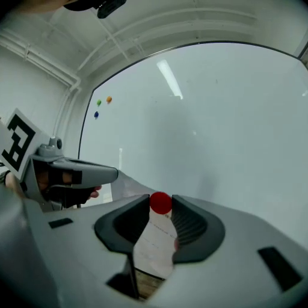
In three-dimensional space, how far apart are the point at x=221, y=106 and the red magnet at x=160, y=202? In cm, please. Leave out the unit. -> 22.2
The red magnet at x=160, y=202 closer than 20 cm to the lens? Yes or no? -> Yes
Taking the point at x=85, y=167 as the reference, how far behind it is the point at x=155, y=179 in depth? In cm, please. Leave out the unit. -> 9.8
The point at x=215, y=132 is how far from the camera? In cm, please. Leave out the unit. -> 16.1
